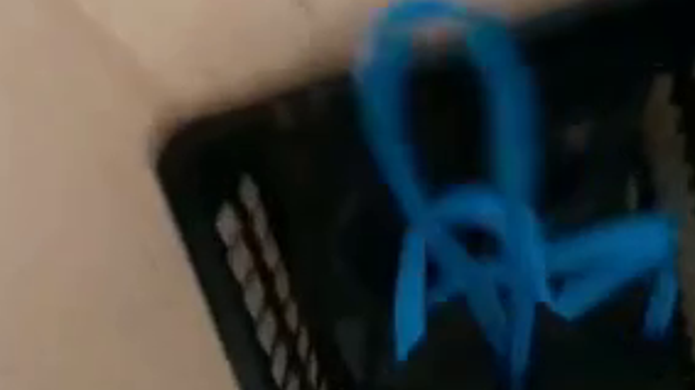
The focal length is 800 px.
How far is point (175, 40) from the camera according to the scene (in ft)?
0.576

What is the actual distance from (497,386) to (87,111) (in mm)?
126

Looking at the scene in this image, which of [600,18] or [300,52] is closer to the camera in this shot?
[600,18]

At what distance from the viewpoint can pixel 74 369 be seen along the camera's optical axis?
0.186 meters

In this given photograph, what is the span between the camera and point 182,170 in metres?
0.126

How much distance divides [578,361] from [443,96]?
0.089m

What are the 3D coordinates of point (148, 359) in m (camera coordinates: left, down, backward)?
(0.045, 0.038, -0.188)

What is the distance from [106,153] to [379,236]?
6.2 cm

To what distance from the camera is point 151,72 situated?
17.6 cm

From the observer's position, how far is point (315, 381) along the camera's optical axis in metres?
0.169

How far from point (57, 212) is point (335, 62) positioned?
6.9cm

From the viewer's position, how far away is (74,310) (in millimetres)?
184

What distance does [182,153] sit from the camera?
0.410 feet

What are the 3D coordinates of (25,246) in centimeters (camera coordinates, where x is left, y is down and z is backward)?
(6.9, 1.1, -18.0)

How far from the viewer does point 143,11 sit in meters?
0.174

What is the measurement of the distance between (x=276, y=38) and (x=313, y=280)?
54 mm

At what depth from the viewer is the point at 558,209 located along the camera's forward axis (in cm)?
17.6

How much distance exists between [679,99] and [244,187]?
0.094 m

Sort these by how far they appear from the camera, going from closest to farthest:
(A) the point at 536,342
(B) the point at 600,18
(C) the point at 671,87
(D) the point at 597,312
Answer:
(A) the point at 536,342 < (B) the point at 600,18 < (C) the point at 671,87 < (D) the point at 597,312

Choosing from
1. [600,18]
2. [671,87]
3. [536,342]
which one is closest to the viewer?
[536,342]

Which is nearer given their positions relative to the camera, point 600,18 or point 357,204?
point 600,18

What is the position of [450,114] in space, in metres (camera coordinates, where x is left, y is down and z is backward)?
(-0.022, -0.017, -0.163)
